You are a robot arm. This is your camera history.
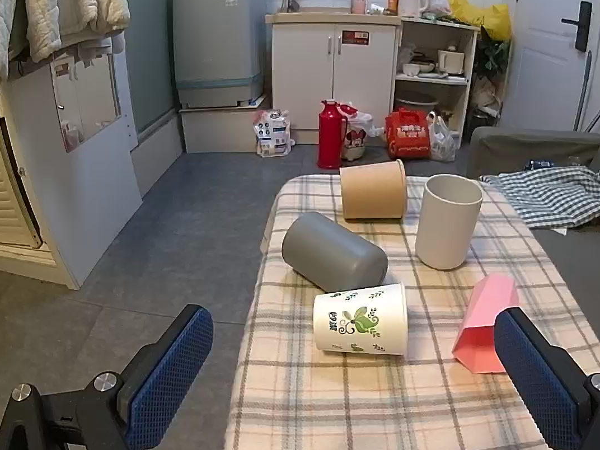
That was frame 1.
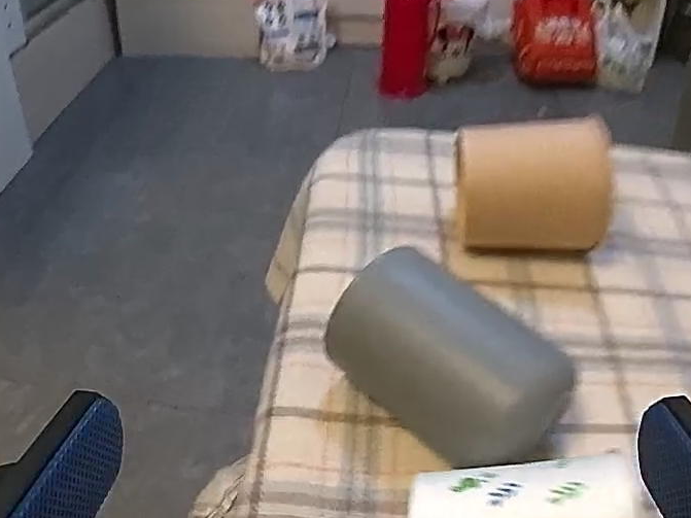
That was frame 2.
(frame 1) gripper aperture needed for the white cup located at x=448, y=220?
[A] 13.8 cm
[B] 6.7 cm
B
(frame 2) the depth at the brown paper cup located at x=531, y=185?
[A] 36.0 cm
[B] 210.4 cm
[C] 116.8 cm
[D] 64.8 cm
A
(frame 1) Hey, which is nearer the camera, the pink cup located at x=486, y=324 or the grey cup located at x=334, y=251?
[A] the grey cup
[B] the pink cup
B
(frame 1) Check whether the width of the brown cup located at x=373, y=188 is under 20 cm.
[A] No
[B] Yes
B
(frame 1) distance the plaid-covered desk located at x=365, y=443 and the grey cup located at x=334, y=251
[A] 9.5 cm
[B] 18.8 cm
B
